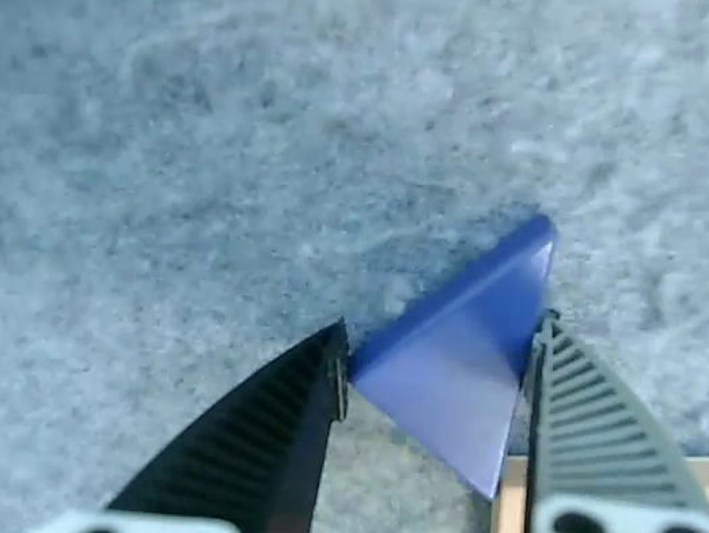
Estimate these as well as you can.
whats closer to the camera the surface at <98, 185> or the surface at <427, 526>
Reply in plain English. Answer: It looks like the surface at <98, 185> is nearer.
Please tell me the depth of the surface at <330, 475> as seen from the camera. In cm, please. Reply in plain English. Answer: It's about 14.2 centimetres away.
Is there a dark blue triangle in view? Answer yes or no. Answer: Yes.
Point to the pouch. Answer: I don't see any pouch in this image.
